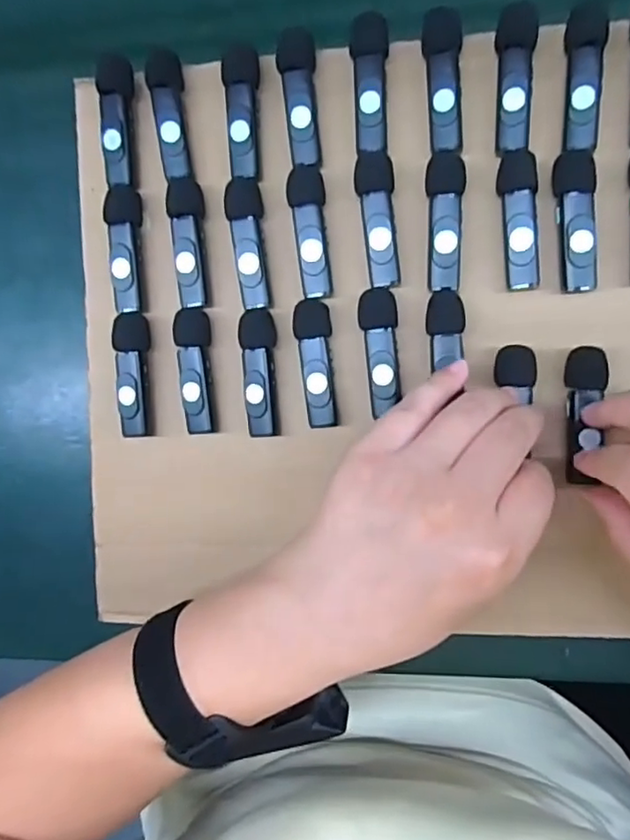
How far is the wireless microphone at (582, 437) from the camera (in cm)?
28.6
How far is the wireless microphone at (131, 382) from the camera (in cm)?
31.9
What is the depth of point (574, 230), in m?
0.277
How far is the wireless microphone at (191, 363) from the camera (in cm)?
31.4
